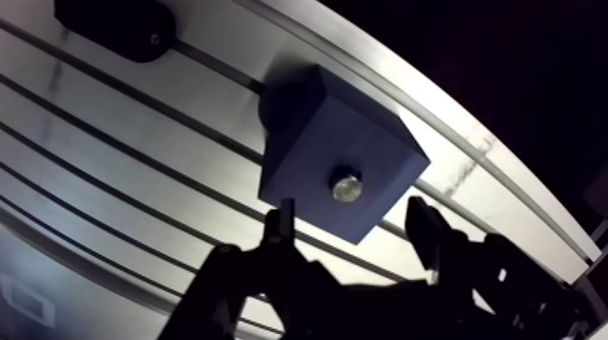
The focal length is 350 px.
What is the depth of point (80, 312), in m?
0.377
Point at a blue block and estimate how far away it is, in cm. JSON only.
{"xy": [334, 131], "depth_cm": 18.1}
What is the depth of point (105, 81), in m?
0.238
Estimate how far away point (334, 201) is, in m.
0.204
